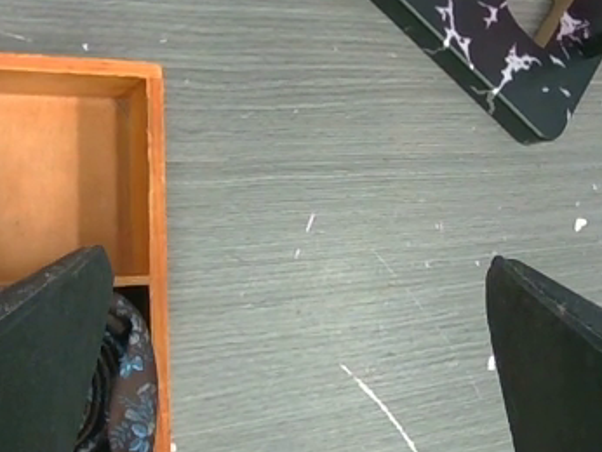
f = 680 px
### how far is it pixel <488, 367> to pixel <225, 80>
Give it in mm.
217 millimetres

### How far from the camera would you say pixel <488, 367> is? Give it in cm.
39.2 centimetres

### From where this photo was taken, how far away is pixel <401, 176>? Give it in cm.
37.3 centimetres

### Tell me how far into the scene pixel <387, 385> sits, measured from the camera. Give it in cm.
36.6 centimetres

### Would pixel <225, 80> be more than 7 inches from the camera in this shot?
yes

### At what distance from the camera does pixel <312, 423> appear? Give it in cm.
34.9 centimetres

